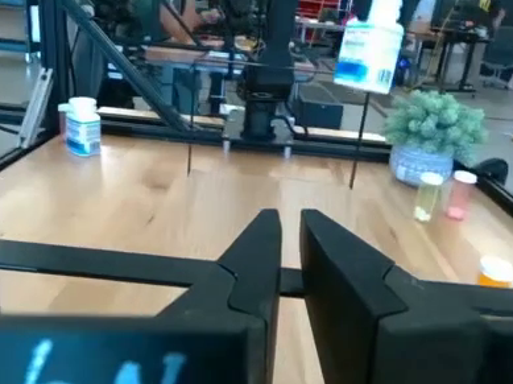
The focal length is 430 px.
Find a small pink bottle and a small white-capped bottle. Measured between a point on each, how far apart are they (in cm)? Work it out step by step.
Small pink bottle: pixel (463, 177), depth ≈ 56.0 cm
Small white-capped bottle: pixel (372, 40), depth ≈ 37.9 cm
Offset across the image ≈ 21.7 cm
Depth offset = 56.0 − 37.9 = 18.1 cm
Distance = √(offset across the image² + depth offset²) = √(21.7² + 18.1²) = 28.3 cm
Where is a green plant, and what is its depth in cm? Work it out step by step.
Location: (434, 124)
Edges: (391, 112), (487, 135)
Span in the image = √((487 − 391)² + (135 − 112)²) = 99 px
Real span ≈ 14.1 cm
Distance = focal length × real span ÷ span in the image = 430 × 14.1 ÷ 99 = 61.2 cm
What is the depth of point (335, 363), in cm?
7.9
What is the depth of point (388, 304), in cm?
6.3
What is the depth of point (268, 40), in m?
0.704
